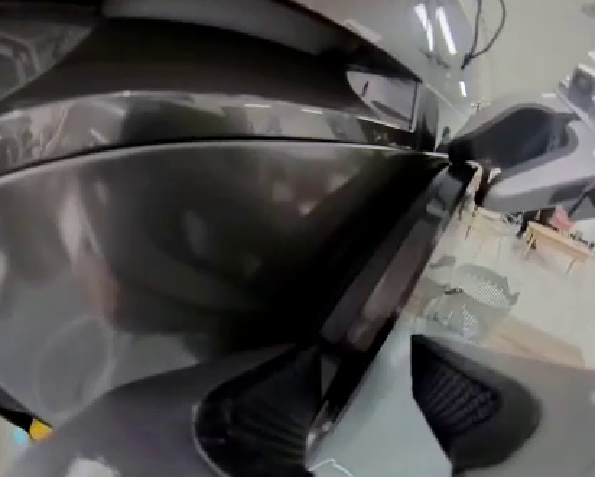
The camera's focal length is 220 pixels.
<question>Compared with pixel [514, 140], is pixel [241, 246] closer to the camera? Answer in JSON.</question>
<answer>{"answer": true}</answer>
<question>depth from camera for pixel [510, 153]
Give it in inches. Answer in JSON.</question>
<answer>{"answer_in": 4.7}</answer>
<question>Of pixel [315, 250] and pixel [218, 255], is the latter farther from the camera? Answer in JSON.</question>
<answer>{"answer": false}</answer>
